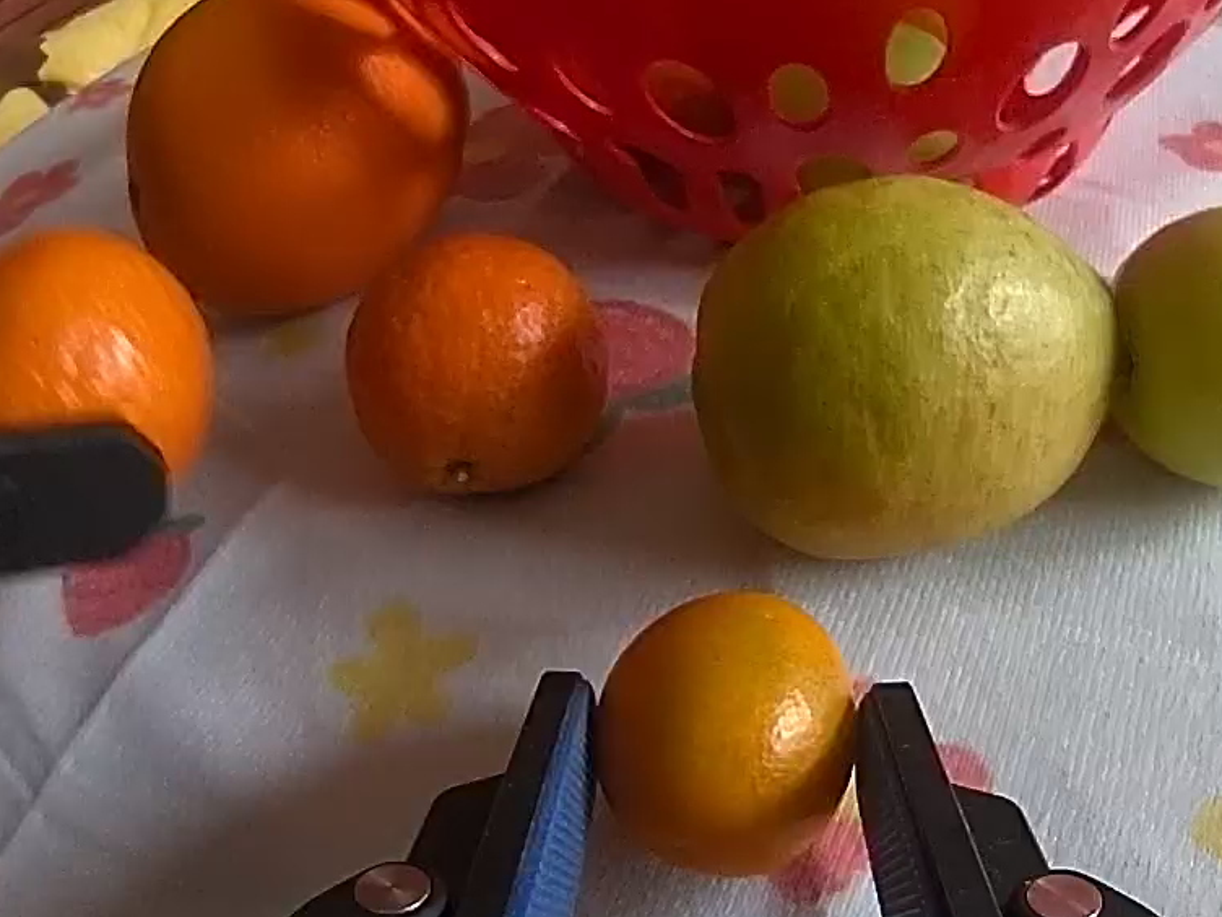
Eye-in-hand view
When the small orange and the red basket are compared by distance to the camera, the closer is the small orange.
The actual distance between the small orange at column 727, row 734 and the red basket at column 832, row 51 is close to 0.104 m.
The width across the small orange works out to 0.030 m.
